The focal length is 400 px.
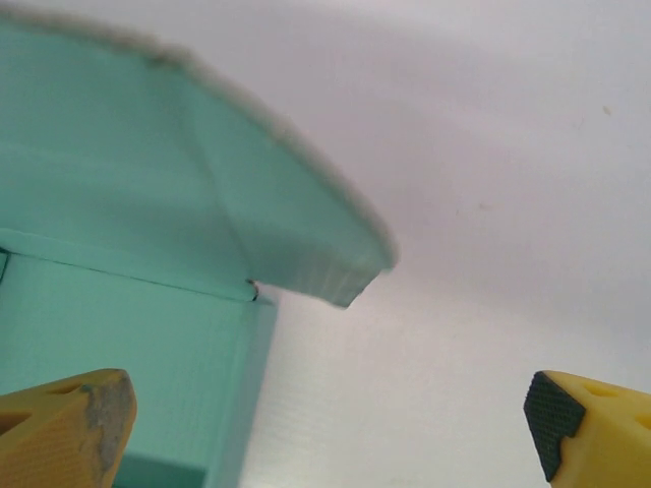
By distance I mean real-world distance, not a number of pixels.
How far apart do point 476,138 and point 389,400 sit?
0.15 metres

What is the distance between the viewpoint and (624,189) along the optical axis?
0.23 metres

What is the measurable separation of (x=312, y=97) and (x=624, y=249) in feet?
0.65

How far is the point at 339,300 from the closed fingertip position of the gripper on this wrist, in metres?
0.11

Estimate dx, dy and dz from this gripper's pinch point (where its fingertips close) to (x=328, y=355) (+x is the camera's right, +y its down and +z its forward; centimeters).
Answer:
(-0.1, 2.3, 11.4)

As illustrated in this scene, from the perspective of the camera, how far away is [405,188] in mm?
223

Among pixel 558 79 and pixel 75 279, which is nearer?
pixel 75 279

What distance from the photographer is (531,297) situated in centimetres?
21.7

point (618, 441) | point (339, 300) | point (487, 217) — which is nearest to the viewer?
point (618, 441)

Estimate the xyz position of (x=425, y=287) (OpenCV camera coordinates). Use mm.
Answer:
(53, 24, 215)

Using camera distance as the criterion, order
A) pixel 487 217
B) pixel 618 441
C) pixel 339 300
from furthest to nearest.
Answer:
pixel 487 217, pixel 339 300, pixel 618 441

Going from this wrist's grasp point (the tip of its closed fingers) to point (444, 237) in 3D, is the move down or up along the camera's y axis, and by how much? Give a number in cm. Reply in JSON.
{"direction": "up", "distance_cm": 3.9}

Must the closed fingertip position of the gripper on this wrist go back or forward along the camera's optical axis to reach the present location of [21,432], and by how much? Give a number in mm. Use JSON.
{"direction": "back", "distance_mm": 29}

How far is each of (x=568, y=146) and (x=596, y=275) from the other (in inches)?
2.98

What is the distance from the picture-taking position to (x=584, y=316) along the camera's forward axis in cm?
21.7

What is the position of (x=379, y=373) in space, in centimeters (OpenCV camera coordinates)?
(2.7, 6.8, 20.7)

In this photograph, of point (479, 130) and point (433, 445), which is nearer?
point (433, 445)

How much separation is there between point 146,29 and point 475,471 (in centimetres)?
30.4

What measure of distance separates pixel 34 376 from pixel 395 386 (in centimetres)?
18.4

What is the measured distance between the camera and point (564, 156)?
9.06 inches

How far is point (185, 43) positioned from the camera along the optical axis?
23.0 cm

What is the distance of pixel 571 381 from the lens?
0.08 m

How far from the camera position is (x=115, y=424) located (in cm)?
8.8

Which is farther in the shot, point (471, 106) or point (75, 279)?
point (471, 106)

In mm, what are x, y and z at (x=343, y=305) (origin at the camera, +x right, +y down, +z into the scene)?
(8, 32, 207)

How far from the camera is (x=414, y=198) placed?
22.2cm

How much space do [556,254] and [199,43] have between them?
23.8cm
